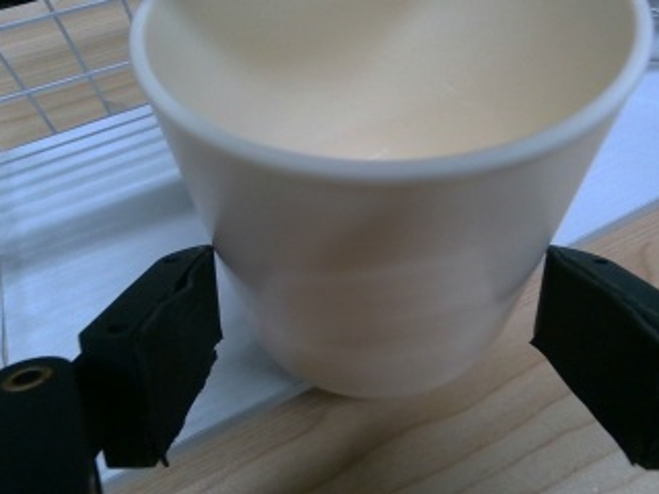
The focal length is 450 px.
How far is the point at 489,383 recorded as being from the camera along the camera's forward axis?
0.142 metres

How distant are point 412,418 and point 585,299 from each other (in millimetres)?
76

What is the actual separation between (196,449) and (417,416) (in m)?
0.068

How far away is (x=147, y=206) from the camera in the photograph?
0.564 feet

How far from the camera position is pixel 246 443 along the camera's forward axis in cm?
13.7

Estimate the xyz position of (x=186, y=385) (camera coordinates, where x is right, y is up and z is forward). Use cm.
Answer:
(-2.6, -2.5, 8.0)

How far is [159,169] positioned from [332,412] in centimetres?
11.7

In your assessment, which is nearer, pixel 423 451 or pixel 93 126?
pixel 423 451

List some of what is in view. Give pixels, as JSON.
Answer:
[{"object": "cup", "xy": [392, 194]}]

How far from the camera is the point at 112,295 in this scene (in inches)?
5.95

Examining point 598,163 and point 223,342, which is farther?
point 598,163

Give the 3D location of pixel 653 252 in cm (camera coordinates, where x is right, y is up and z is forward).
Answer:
(12.3, -0.2, 16.6)

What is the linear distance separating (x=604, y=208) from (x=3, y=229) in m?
0.223

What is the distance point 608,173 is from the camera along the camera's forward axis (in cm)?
16.7

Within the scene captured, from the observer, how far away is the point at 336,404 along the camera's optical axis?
5.58 inches

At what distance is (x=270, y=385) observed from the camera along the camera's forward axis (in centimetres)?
13.2

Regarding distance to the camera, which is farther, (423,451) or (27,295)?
(27,295)

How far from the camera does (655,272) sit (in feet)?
0.528
